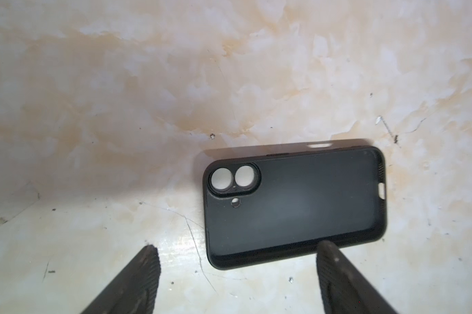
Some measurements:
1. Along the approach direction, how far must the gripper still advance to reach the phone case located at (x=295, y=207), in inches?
Something like 2.9 inches.
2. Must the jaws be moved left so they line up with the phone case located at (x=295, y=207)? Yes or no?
No
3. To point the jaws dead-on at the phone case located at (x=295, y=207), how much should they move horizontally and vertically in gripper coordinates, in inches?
Shift 1.9 inches right and 1.7 inches down.
